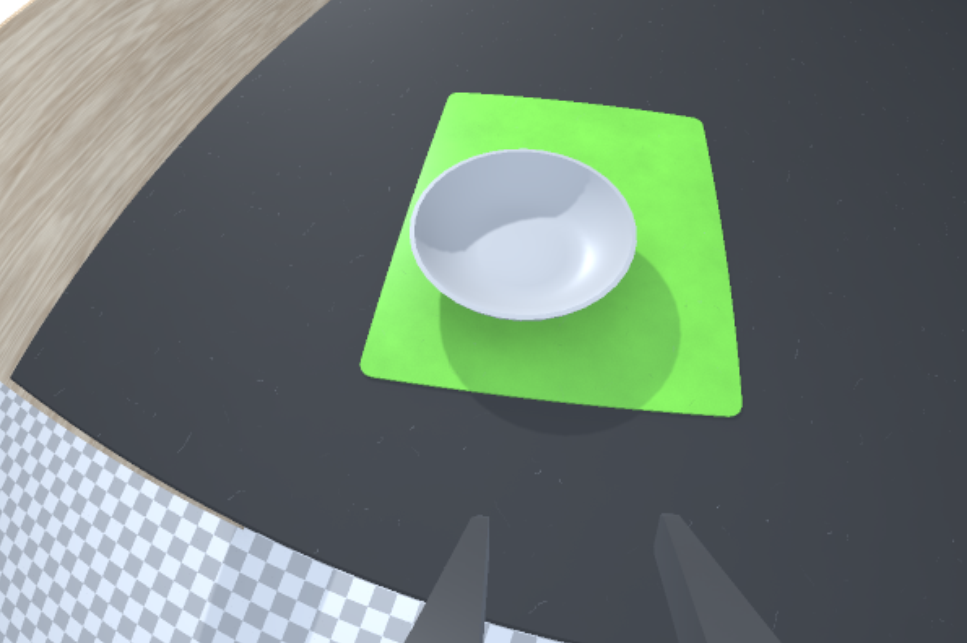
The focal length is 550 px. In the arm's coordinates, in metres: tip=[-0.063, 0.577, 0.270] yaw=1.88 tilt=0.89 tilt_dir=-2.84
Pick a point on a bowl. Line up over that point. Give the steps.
Bowl: pixel (522, 234)
Going straight down, the gripper lands at: (526, 596)
Offset right in the picture ≈ -0.006 m
Offset up in the picture ≈ 0.224 m
Picture right, in the arm's axes = (cos(yaw), sin(yaw)) = (cos(1.88), sin(1.88)) = (-0.304, 0.953)
Picture up, in the arm's axes = (-sin(yaw), cos(yaw)) = (-0.953, -0.304)
Move = offset right × picture right + offset up × picture up = -0.006 × (-0.304, 0.953) + 0.224 × (-0.953, -0.304) = (-0.212, -0.074) m
Target = tip + move = (-0.063, 0.577) + (-0.212, -0.074) = (-0.275, 0.503) m
Length of the move = √((-0.212)² + (-0.074)²) = 0.225 m
Lined up before moving (within 0.02 m)? 0.225 ≥ 0.02, so no
